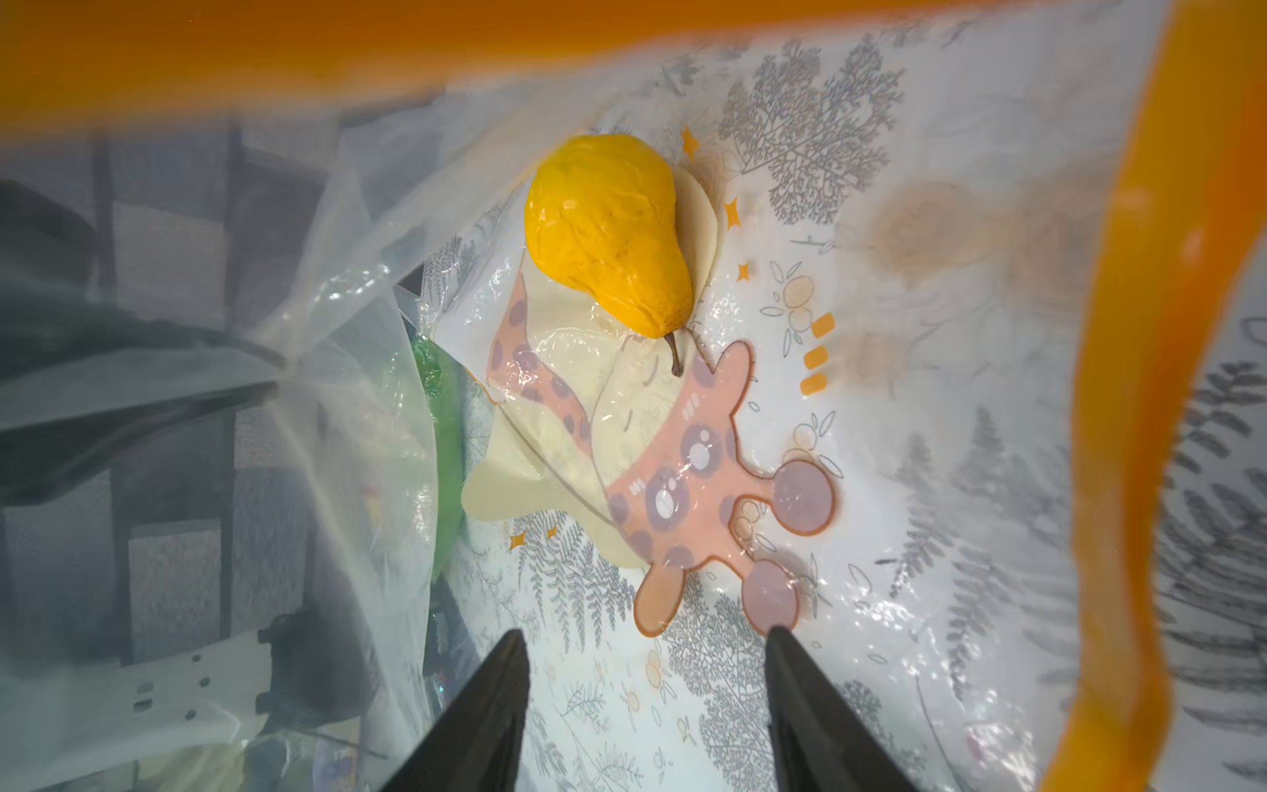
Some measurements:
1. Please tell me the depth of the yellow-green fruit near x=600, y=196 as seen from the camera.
It's roughly 18.6 cm from the lens.
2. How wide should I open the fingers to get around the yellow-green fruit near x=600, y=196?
6.6 cm wide.
